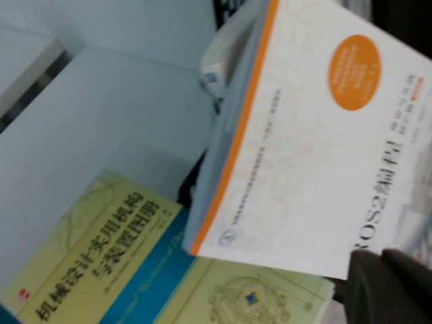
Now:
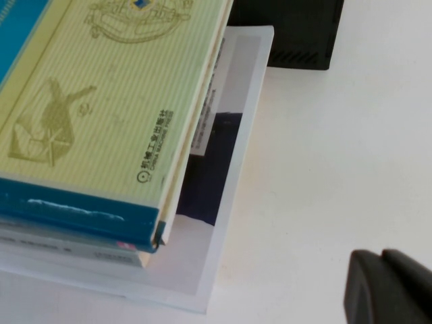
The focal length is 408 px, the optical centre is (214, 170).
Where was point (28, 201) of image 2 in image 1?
out of view
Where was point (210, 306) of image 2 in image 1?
out of view
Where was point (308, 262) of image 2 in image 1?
out of view
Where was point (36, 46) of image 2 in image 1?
[171, 313]
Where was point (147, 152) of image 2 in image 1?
out of view
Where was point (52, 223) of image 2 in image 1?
out of view
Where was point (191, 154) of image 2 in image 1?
out of view
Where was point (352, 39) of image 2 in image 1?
out of view
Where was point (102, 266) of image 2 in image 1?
out of view
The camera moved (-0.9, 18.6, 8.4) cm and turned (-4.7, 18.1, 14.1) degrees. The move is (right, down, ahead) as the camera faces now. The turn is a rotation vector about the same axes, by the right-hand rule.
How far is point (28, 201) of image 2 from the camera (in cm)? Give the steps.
In image 1: out of view, so can't triangulate
Depth ≈ 20.8 cm
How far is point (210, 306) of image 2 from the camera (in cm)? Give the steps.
In image 1: out of view, so can't triangulate
Depth ≈ 27.6 cm
